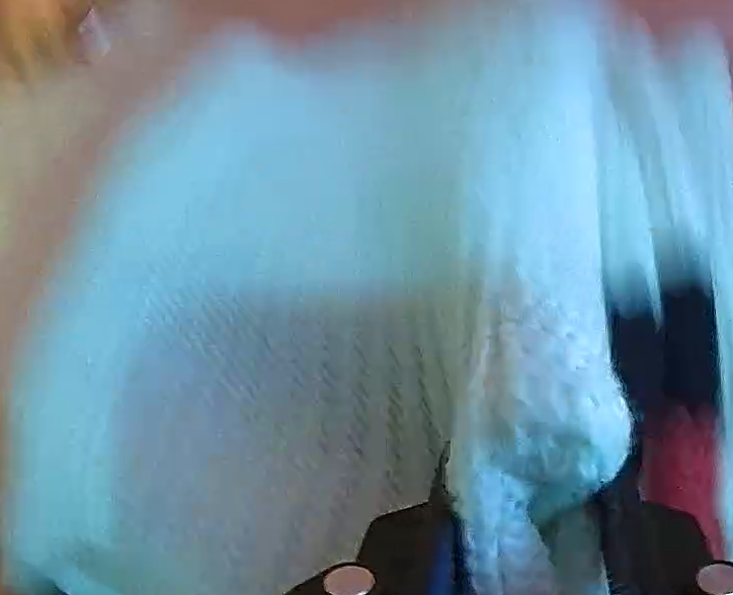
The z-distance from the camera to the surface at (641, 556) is 8 centimeters.
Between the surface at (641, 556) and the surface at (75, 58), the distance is 79 centimeters.
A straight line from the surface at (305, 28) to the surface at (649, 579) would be 44 centimeters long.
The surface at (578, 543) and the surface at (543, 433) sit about 2 centimeters from each other.
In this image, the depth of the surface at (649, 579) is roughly 7 centimeters.
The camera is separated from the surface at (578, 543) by 10 centimeters.
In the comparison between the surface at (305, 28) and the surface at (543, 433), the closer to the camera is the surface at (543, 433).
